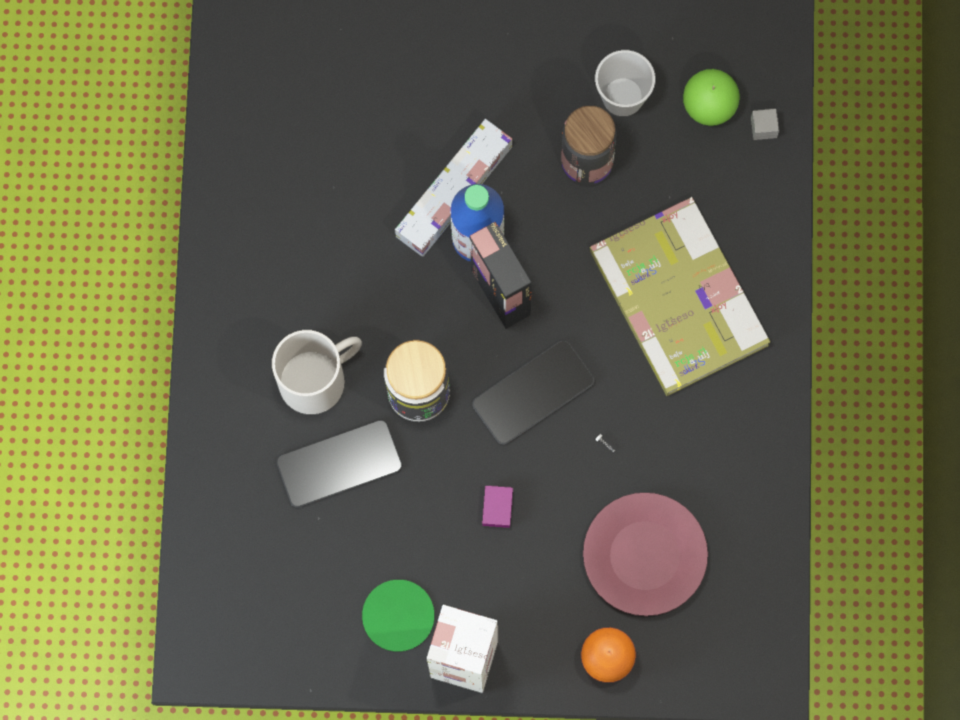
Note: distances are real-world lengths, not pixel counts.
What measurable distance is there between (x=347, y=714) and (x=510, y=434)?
89.8 cm

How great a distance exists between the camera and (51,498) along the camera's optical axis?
4.66 meters

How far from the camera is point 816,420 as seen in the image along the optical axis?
4.68 metres

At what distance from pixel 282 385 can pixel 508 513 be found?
342 mm

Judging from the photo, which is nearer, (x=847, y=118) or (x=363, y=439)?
(x=363, y=439)

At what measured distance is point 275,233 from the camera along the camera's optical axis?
154.34 inches

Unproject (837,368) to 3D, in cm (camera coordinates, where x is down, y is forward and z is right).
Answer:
(1.4, 469.6, 57.9)

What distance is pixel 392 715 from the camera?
4.57 metres

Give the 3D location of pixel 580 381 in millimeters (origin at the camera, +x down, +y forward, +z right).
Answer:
(29, 3861, 134)

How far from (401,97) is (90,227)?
3.183 ft

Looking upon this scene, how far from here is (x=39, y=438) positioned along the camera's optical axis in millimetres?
4681

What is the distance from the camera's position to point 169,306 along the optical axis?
186.22 inches

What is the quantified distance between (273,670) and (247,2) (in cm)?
92.4

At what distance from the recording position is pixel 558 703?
3.77m

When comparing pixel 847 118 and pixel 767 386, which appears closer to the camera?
pixel 767 386

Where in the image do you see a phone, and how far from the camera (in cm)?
[339, 463], 383.8 cm

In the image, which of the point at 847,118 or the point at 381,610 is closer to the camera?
the point at 381,610

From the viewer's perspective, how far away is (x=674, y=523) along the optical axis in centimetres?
381.4
